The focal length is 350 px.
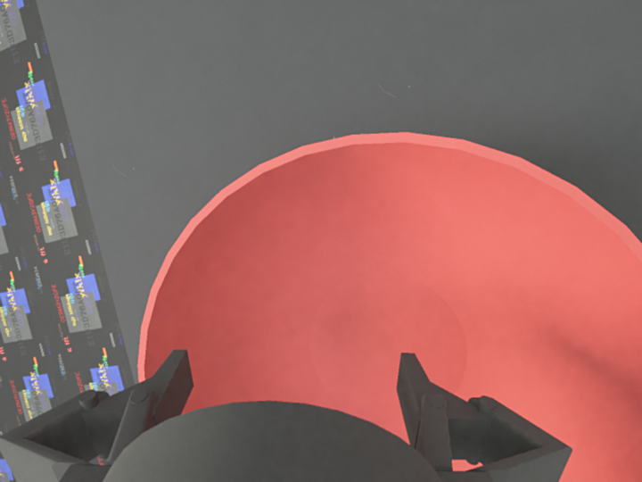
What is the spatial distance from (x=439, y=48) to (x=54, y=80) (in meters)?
1.469

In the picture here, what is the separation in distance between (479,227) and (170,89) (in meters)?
0.178

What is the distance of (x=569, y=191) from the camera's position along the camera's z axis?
0.330 ft

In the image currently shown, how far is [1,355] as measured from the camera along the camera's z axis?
1.392m

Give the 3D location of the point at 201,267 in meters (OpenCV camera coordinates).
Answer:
(-0.052, 0.011, 0.151)

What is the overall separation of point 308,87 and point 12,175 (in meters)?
1.577

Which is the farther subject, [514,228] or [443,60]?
[443,60]

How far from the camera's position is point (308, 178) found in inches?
5.35

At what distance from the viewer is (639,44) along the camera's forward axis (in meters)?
0.143

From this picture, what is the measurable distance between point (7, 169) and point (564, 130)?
1697 mm

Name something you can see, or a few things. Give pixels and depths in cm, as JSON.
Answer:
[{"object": "bowl", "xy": [418, 278], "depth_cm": 17.1}]

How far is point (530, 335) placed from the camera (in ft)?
0.500

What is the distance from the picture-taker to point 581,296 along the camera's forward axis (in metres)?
0.128

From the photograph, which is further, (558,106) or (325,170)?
(558,106)

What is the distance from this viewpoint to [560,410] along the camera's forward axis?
0.145 meters

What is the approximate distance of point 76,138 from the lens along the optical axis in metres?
0.215

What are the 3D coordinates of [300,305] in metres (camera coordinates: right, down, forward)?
(-0.011, 0.035, 0.186)

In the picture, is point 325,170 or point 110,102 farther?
point 110,102
